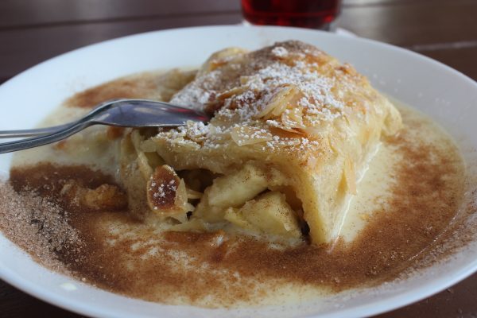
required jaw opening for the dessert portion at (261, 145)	3.2 in
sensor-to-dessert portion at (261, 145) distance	12.6 in
